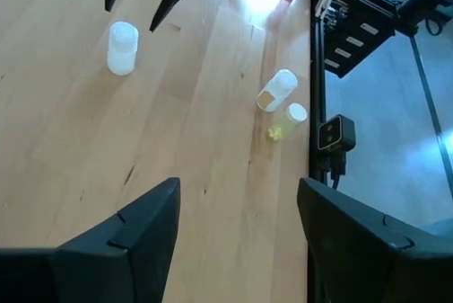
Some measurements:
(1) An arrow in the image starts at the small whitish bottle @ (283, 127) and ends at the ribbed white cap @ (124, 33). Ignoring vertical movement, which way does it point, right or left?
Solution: left
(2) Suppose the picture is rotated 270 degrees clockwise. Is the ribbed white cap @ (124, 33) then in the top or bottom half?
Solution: bottom
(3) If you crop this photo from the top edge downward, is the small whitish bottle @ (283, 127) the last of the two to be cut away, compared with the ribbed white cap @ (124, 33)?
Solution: yes
